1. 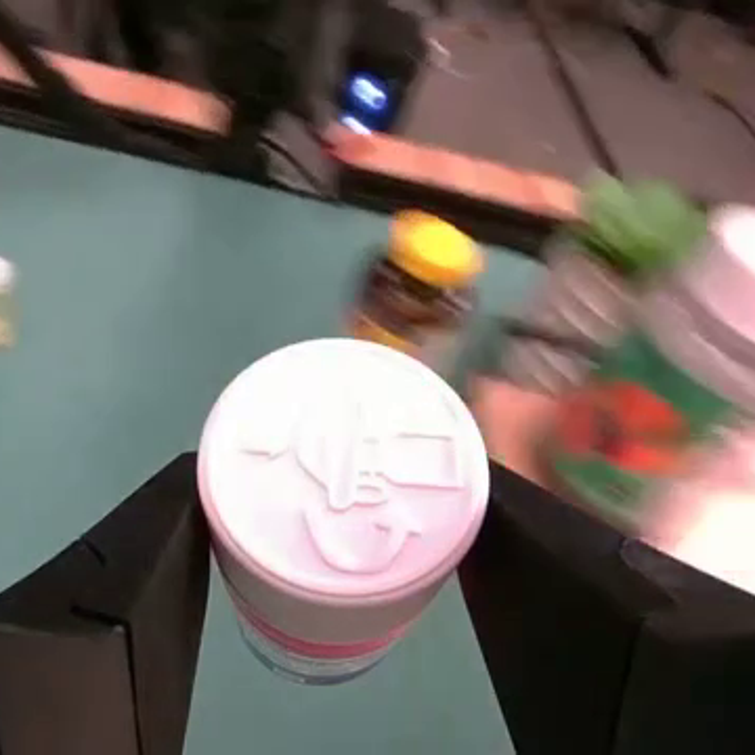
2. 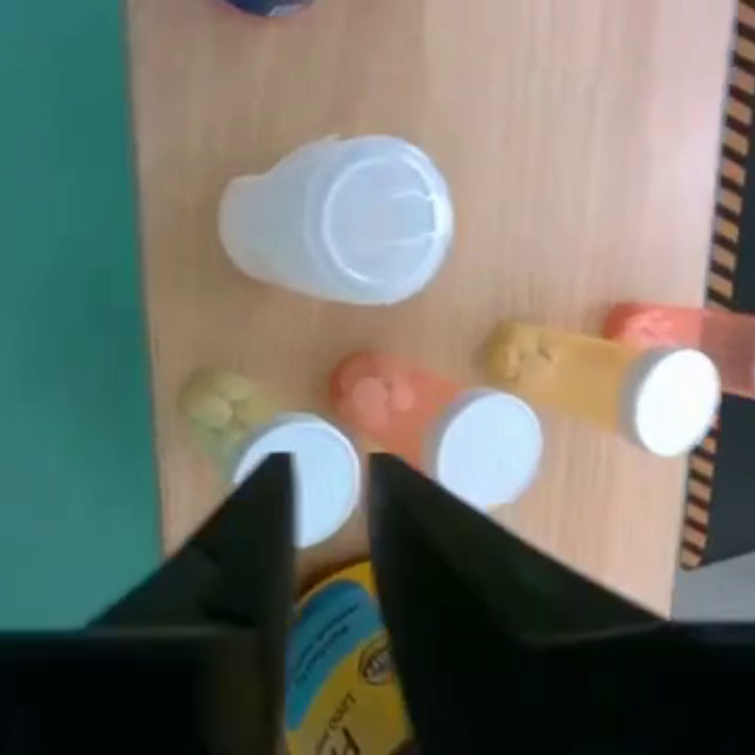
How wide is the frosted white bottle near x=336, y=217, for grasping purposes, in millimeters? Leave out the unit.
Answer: 30
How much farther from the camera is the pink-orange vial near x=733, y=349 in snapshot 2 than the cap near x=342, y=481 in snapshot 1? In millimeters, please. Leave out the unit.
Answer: 96
